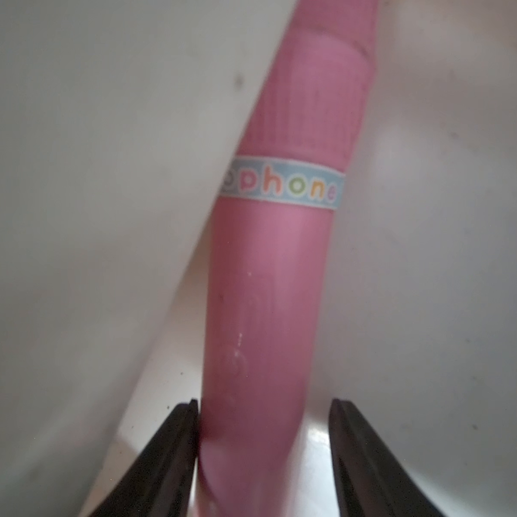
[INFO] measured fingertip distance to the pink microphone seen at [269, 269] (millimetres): 53
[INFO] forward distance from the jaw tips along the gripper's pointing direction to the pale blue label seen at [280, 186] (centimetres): 0.6
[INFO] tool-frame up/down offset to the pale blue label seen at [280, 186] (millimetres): 71 up
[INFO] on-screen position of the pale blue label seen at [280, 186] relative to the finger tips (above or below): above
